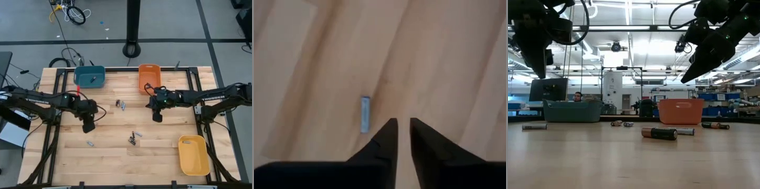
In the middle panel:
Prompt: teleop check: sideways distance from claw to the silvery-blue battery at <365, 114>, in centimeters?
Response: left by 3.5 cm

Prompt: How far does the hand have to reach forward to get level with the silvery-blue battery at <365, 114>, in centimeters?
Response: about 8.5 cm

